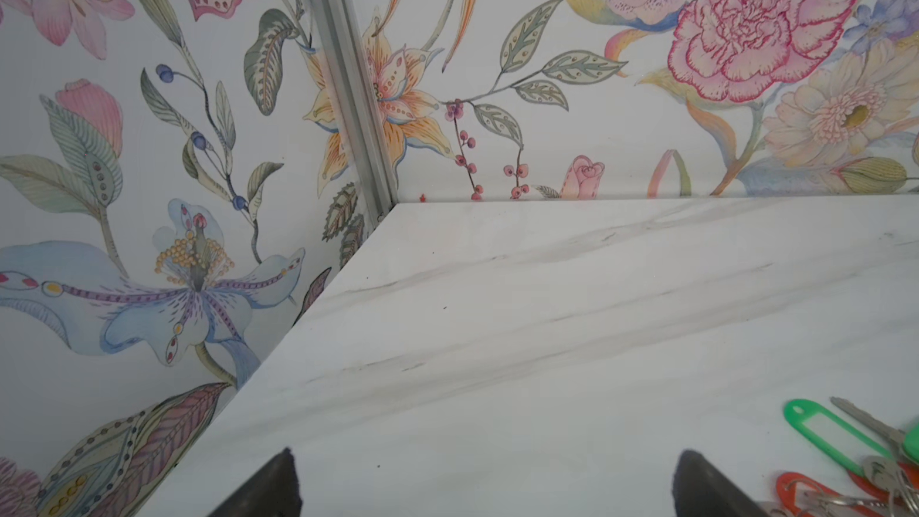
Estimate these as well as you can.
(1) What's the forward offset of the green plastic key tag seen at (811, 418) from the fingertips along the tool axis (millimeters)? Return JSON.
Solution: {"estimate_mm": 94}
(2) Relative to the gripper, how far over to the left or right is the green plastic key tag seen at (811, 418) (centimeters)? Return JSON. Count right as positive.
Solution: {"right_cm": 18.3}
